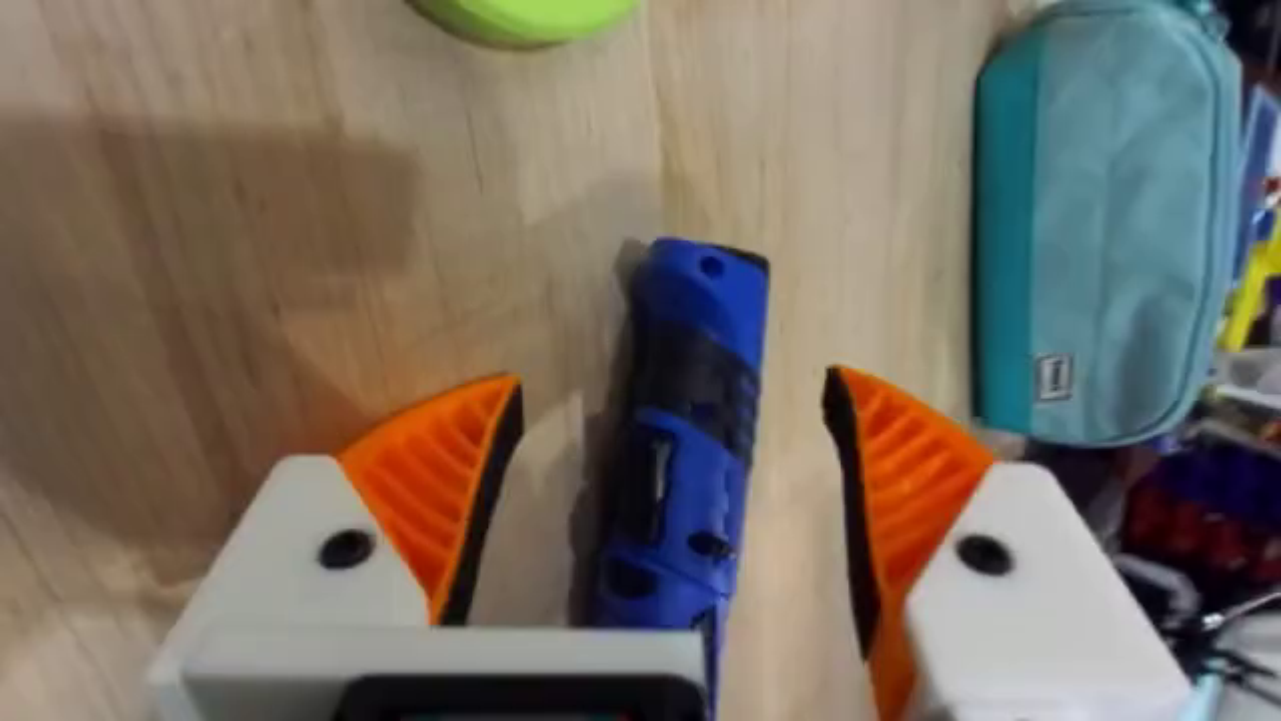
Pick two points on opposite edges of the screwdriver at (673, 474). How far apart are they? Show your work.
True span ~ 4.1 cm
Endpoints: (613, 466), (747, 485)
Apparent span = sqrt((747 - 613)**2 + (485 - 466)**2) = 135 px
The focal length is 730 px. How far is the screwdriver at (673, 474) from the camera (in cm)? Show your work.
Depth = focal length * true span / apparent span = 730 * 4.1 / 135 = 22.2 cm
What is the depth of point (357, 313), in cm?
17.0
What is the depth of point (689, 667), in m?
0.11
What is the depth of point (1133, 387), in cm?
37.9
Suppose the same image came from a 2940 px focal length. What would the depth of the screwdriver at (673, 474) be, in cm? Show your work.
Depth = focal length * true span / apparent span = 2940 * 4.1 / 135 = 89.3 cm
